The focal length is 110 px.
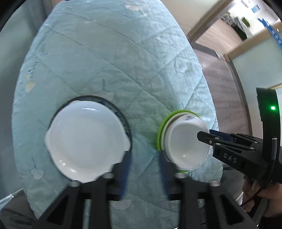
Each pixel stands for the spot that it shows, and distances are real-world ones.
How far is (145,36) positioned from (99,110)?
0.874 ft

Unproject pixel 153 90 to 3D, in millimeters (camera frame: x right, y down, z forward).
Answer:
(28, -54, 255)

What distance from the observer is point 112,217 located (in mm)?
171

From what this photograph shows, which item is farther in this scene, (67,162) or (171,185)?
(67,162)

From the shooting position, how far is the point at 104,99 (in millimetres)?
212

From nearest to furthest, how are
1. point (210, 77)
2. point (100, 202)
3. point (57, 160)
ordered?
point (100, 202), point (57, 160), point (210, 77)

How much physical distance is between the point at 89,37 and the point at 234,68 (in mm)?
1935

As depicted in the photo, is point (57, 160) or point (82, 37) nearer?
point (57, 160)

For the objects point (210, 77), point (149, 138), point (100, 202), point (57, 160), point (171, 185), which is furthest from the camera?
point (210, 77)

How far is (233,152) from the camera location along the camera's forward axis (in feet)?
0.305

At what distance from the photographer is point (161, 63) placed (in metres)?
0.278

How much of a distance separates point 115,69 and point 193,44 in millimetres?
1317

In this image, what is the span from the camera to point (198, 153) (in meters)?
0.186

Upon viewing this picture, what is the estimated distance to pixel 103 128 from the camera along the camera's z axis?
0.197 m

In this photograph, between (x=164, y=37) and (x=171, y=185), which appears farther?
(x=164, y=37)

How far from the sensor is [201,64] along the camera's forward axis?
102.9 cm

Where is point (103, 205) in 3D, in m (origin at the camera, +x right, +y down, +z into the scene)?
(-0.021, 0.048, 0.045)

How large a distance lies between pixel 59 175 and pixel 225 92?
1522mm

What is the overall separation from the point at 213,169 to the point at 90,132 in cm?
33.0

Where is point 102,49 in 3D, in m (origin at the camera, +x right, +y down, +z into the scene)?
(-0.098, -0.167, 0.249)

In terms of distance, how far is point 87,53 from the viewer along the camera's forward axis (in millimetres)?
237

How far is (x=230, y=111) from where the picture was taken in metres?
1.028

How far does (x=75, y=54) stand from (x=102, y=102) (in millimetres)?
164
